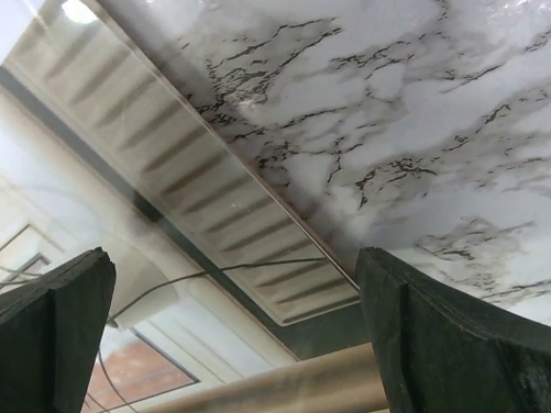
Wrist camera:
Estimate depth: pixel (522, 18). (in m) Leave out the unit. 0.11
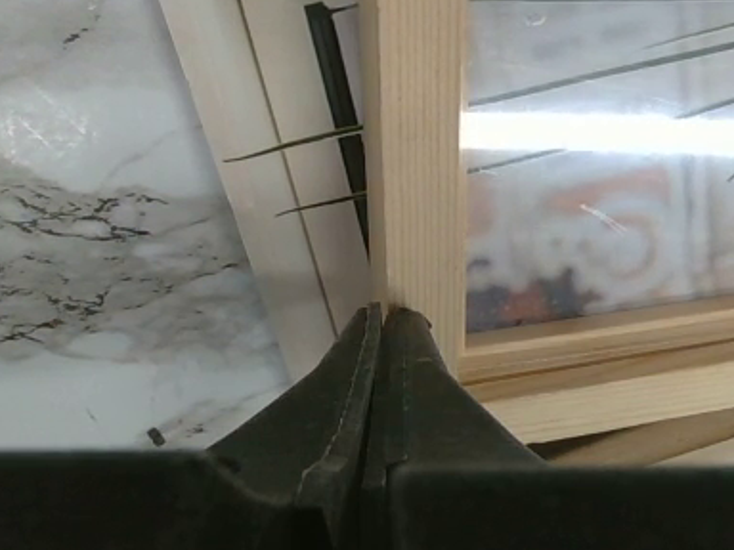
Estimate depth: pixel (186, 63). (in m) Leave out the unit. 0.15
